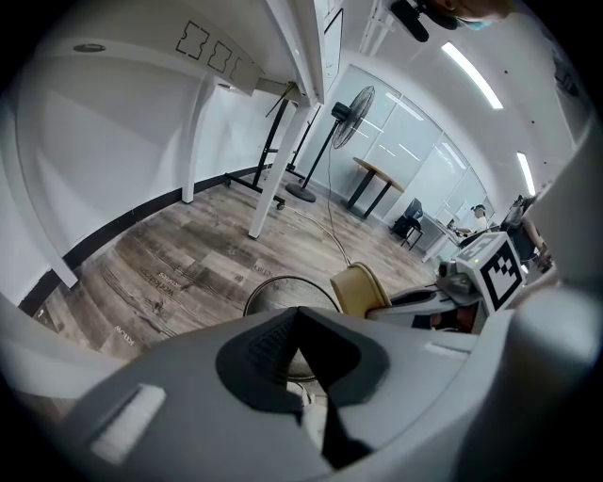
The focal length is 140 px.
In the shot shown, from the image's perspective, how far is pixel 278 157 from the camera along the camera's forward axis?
54.0 cm

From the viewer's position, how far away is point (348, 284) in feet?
0.619

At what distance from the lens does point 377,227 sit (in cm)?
229.2

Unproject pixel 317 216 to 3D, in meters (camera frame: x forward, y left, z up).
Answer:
(1.428, -0.197, 0.223)

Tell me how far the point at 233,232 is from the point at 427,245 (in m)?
4.440

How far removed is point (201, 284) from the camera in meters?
0.465

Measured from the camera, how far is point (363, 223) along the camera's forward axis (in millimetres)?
2018

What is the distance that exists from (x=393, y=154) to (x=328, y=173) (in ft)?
4.508

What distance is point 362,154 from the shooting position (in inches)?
93.79

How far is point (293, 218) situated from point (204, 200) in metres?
0.671

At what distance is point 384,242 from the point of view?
1.859 m

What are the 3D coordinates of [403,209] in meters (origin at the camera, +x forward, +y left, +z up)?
(2.765, -2.381, 0.644)

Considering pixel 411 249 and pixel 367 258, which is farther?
pixel 411 249

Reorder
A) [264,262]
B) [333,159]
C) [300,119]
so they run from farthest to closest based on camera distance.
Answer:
1. [333,159]
2. [264,262]
3. [300,119]

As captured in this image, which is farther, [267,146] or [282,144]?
[267,146]

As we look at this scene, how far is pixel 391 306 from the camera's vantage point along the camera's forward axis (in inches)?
5.90

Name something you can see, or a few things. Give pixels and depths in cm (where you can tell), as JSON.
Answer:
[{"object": "glass partition", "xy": [415, 141]}, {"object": "round-top table", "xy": [374, 170], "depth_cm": 180.4}, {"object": "dark chair", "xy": [410, 217], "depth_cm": 219.3}, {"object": "black pedestal fan", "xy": [350, 104]}]

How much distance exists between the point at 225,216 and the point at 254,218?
0.813 ft
